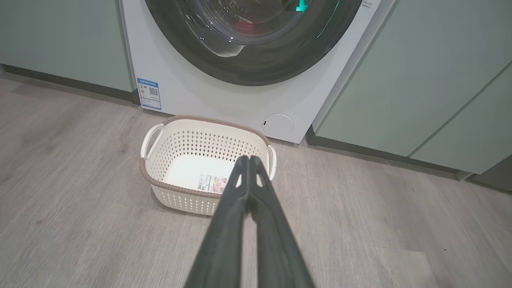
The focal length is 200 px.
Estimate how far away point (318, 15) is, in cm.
43.7
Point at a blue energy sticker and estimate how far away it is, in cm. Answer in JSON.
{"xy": [148, 86], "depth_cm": 65.8}
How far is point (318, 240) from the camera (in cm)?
55.1
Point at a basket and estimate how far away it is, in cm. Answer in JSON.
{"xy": [200, 144], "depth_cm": 61.9}
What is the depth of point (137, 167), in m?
0.587
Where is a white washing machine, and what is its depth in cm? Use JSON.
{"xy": [239, 60], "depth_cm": 52.7}
